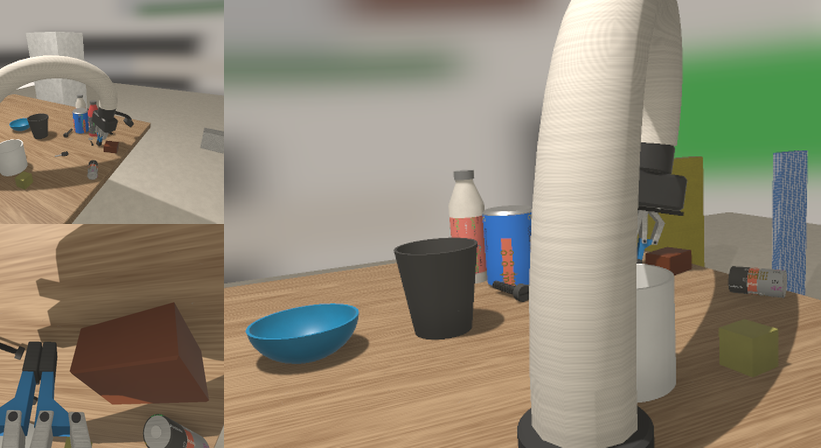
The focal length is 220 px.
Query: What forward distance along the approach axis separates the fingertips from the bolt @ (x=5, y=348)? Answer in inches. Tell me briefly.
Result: Around 0.4 inches to go.
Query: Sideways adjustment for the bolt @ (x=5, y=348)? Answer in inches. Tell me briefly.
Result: It's 1.2 inches to the left.
